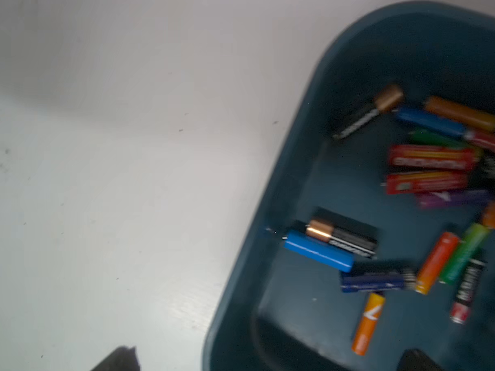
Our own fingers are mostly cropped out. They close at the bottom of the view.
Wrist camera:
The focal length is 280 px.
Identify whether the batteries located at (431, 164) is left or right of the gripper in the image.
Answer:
right
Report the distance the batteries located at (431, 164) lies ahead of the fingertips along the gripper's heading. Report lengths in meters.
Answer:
0.110
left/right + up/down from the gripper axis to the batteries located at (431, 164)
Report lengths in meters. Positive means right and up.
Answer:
0.110, 0.032
